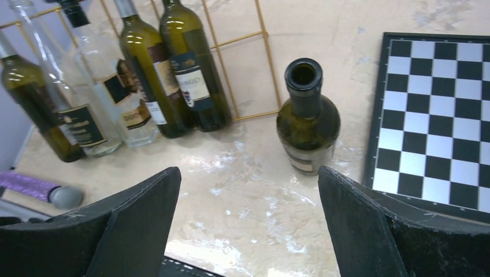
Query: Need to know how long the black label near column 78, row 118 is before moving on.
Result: approx. 0.079 m
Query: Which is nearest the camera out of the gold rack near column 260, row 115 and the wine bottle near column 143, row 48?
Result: the wine bottle
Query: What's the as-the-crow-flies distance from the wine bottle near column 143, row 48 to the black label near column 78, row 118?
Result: approx. 0.192 m
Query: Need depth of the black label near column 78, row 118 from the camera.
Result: approx. 0.468 m
